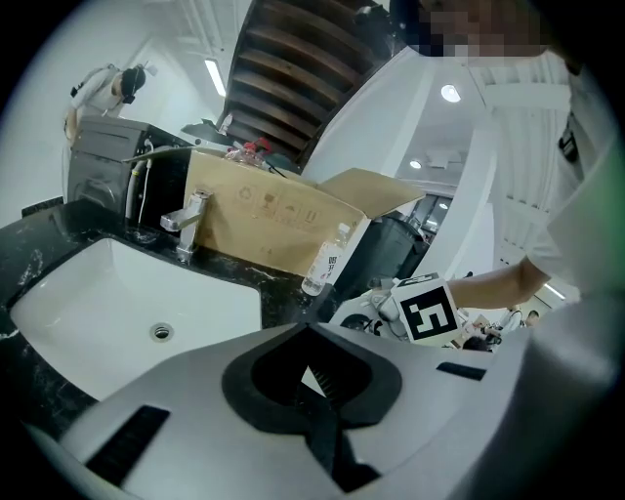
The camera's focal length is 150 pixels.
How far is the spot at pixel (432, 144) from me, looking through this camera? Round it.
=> 125in
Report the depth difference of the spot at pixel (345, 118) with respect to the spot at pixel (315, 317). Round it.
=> 40in
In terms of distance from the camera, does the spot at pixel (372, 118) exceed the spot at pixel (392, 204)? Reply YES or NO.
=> YES
